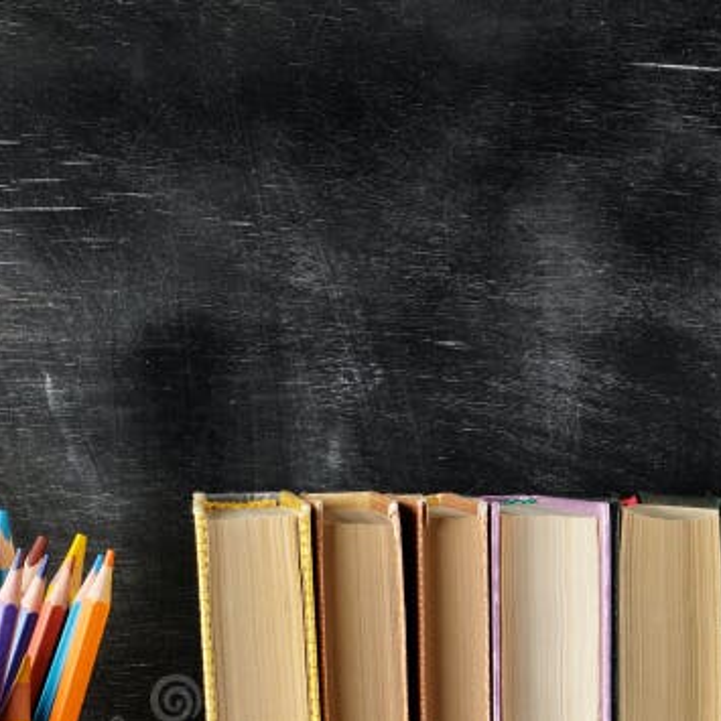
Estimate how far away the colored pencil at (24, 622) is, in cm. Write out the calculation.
Edge pixels: (45, 553), (5, 683)
Physical size across the view: about 3.7 cm
Size in pixels = sqrt((45 - 5)^2 + (683 - 553)^2) = 136 px
Focal length: about 4050 px
Distance = focal length * physical size / size in pixels = 4050 * 3.7 / 136 = 110.2 cm
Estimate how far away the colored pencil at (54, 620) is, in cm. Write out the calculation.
Edge pixels: (86, 536), (28, 689)
Physical size across the view: about 4.5 cm
Size in pixels = sqrt((86 - 28)^2 + (689 - 536)^2) = 164 px
Distance = focal length * physical size / size in pixels = 4050 * 4.5 / 164 = 111.1 cm
